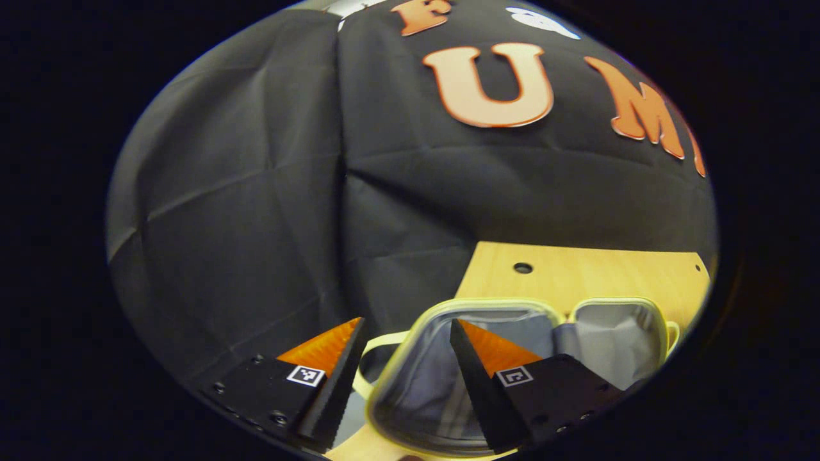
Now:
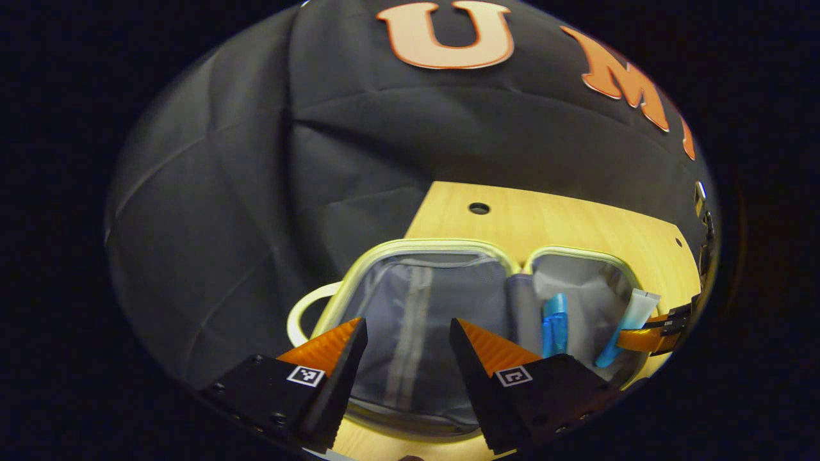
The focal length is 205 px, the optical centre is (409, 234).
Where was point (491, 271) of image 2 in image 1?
[539, 324]
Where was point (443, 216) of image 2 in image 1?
[490, 276]
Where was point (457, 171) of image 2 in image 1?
[500, 231]
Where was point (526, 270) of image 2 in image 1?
[571, 320]
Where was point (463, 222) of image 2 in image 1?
[509, 281]
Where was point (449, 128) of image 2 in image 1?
[496, 189]
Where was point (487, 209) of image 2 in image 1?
[530, 268]
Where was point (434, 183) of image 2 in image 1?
[479, 243]
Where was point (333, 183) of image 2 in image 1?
[383, 237]
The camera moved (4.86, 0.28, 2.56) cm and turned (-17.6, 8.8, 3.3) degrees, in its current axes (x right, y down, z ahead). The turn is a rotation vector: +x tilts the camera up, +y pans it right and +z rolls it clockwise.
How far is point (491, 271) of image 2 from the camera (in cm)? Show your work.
Match in image 1: (539, 324)
Lens distortion: too large to triangulate
Estimated depth ≈ 28.9 cm
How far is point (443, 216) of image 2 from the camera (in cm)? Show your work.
Match in image 1: (490, 276)
Lens distortion: too large to triangulate
Estimated depth ≈ 50.8 cm
